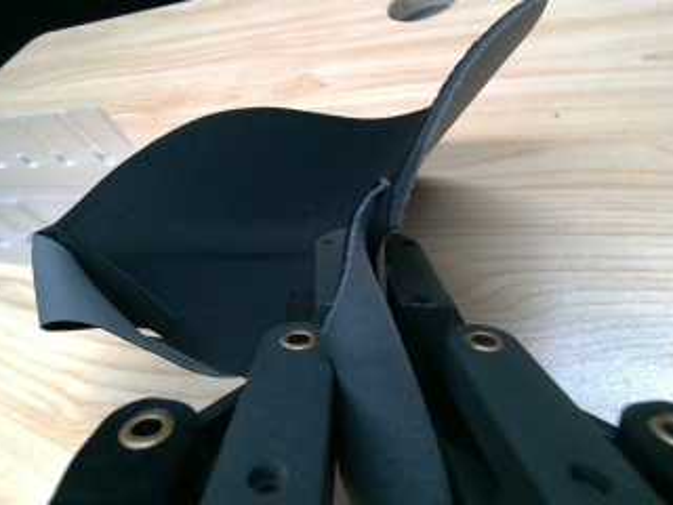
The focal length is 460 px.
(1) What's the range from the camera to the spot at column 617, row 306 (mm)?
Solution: 154
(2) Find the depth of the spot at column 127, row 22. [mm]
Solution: 505
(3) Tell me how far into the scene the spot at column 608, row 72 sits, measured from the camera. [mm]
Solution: 219
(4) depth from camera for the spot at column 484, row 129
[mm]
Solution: 223
